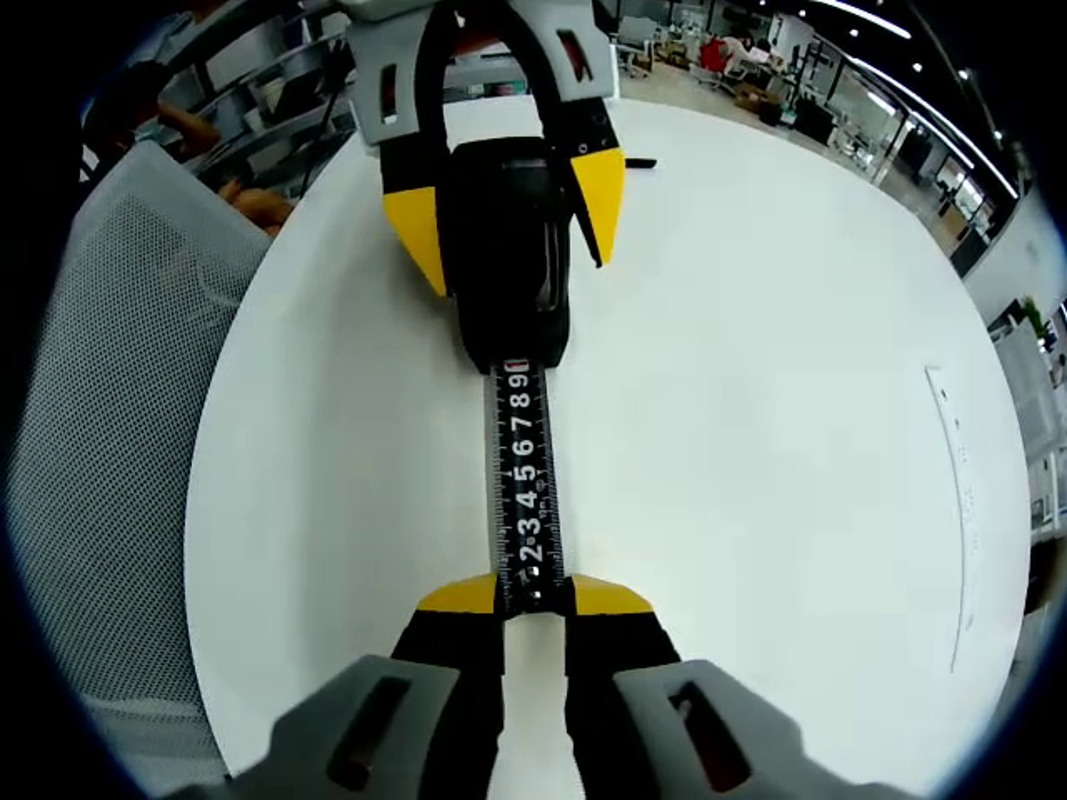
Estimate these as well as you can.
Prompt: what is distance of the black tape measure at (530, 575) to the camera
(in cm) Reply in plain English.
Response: In camera coordinates, the black tape measure at (530, 575) has a depth of 11.4 centimetres.

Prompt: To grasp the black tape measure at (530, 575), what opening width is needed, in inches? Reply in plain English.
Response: The breadth of the black tape measure at (530, 575) is about 0.9 inches.

